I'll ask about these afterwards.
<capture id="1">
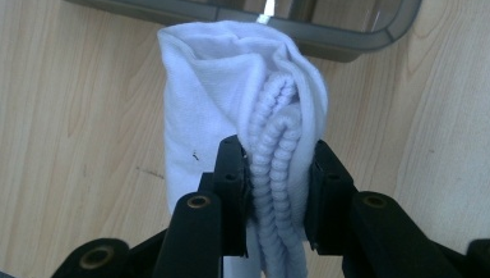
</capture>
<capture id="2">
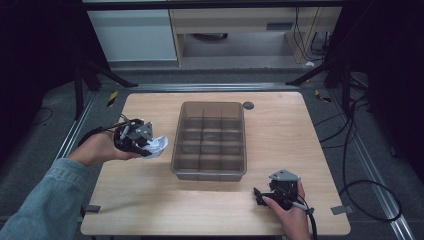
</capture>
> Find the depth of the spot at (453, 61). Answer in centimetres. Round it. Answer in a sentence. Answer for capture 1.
From where the picture was taken, the spot at (453, 61) is about 21 centimeters away.
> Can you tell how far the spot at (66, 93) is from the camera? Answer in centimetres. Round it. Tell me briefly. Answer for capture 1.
The depth of the spot at (66, 93) is 27 centimeters.
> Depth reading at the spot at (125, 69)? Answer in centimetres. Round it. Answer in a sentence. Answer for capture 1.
Seen from the camera, the spot at (125, 69) lies at a depth of 26 centimeters.
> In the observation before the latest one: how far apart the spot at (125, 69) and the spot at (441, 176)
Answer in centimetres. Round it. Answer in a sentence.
Between the spot at (125, 69) and the spot at (441, 176), the distance is 28 centimeters.
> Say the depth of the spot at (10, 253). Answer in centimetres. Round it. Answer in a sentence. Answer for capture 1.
In camera coordinates, the spot at (10, 253) has a depth of 29 centimeters.
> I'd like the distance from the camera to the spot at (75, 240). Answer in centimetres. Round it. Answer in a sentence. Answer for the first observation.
Seen from the camera, the spot at (75, 240) lies at a depth of 27 centimeters.
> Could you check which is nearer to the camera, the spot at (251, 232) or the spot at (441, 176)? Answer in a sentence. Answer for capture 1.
Checking the spot at (251, 232) against the spot at (441, 176), the one with less depth is the spot at (251, 232).
